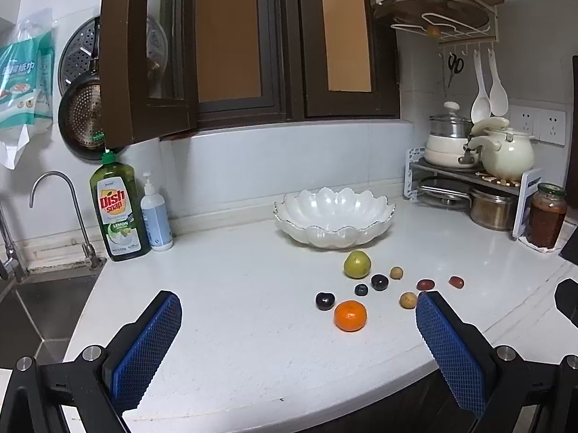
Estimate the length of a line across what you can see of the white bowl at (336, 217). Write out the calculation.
Physical span ≈ 26.5 cm
Edges: (275, 217), (391, 217)
Span in pixels = 391 − 275 = 116 px
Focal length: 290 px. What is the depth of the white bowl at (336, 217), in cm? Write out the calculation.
Distance = focal length × physical span / span in pixels = 290 × 26.5 / 116 = 66.2 cm
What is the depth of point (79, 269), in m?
0.536
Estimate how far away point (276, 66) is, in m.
0.793
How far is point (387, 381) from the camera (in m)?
0.271
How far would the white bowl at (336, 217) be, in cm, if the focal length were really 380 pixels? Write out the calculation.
Distance = focal length × physical span / span in pixels = 380 × 26.5 / 116 = 86.8 cm
